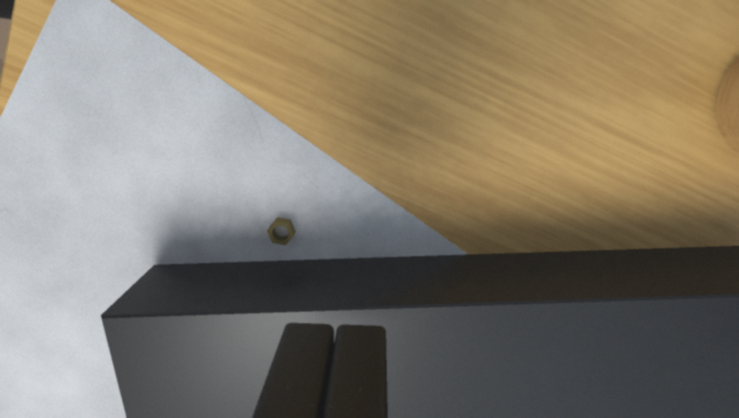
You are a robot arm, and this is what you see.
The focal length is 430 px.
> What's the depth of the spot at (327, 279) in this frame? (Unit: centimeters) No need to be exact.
Approximately 16 centimeters
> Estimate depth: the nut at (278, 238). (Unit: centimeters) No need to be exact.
Approximately 18 centimeters
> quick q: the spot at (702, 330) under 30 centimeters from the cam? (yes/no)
Yes
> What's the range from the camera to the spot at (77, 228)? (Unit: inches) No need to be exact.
Approximately 7 inches
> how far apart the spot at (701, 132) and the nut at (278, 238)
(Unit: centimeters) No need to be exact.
Approximately 17 centimeters
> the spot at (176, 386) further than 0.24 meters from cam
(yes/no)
No
